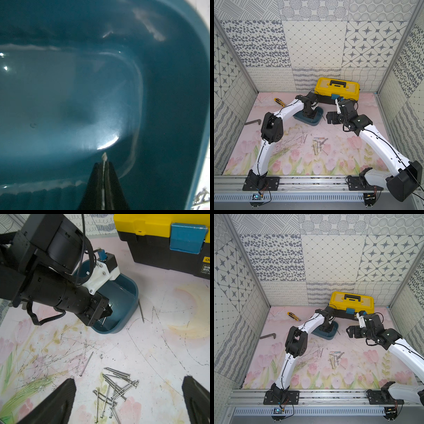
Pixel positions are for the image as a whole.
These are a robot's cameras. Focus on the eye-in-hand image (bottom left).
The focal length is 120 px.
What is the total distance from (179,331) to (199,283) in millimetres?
142

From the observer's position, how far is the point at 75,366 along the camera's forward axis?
397 mm

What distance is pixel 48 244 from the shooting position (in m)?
0.17

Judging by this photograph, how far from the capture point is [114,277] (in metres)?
0.27

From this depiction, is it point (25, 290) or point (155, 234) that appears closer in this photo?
point (25, 290)

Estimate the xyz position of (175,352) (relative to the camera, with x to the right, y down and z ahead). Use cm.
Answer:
(18.0, 8.0, 27.4)

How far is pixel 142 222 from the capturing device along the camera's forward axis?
240mm

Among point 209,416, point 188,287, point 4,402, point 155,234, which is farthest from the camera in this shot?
point 4,402

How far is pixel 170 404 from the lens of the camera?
0.25 m

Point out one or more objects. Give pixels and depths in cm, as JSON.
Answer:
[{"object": "storage box", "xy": [132, 308], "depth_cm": 30.1}]

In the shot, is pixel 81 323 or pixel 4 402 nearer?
pixel 81 323

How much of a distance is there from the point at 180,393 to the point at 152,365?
0.08 meters

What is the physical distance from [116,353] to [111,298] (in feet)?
0.56

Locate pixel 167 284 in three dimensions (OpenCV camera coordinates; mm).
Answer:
(191, -98, 328)

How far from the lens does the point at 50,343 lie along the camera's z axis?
18.52 inches

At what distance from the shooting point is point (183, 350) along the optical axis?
0.875 ft

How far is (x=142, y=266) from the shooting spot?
1.261 feet

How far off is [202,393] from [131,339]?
27.4 centimetres
